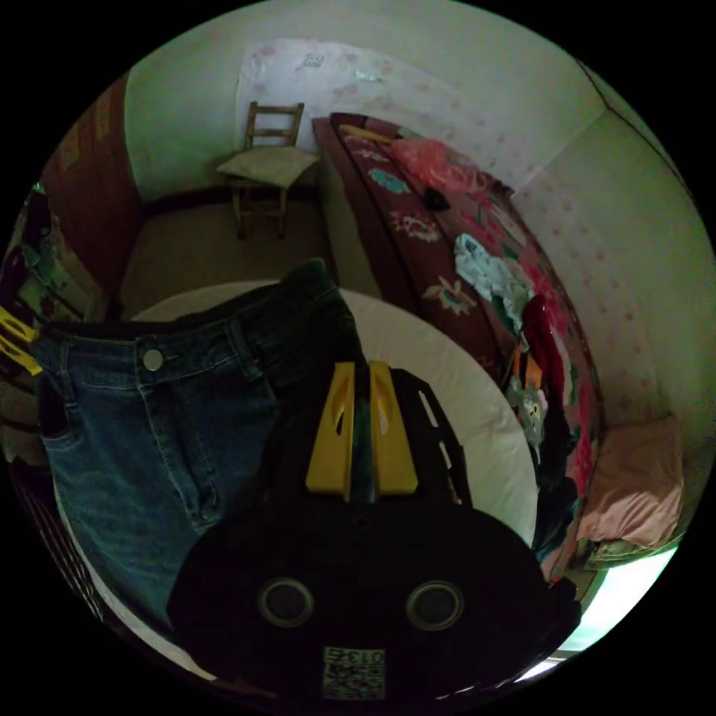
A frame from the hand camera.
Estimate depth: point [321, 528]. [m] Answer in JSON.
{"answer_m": 0.044}
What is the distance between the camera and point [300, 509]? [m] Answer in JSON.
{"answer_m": 0.049}
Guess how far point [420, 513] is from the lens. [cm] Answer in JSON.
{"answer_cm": 4.7}
